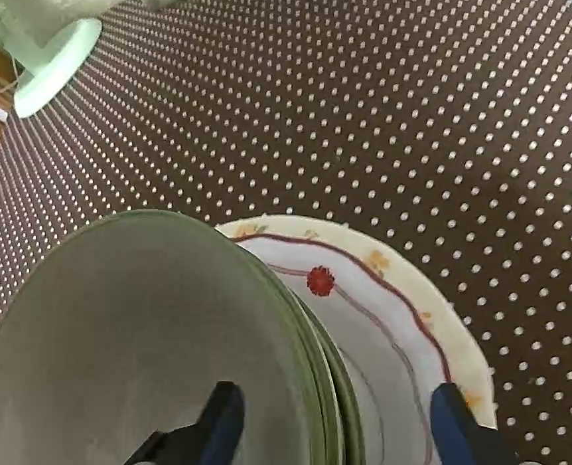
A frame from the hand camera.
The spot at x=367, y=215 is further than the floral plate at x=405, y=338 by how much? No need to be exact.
0.08 metres
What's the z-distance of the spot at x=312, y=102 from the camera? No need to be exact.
0.27 metres
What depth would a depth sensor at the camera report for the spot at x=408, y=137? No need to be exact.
0.23 metres
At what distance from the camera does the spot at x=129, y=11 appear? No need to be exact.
0.47 metres
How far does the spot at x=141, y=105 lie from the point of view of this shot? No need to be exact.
0.35 metres
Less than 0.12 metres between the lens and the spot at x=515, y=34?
nope
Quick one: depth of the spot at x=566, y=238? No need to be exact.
0.17 metres
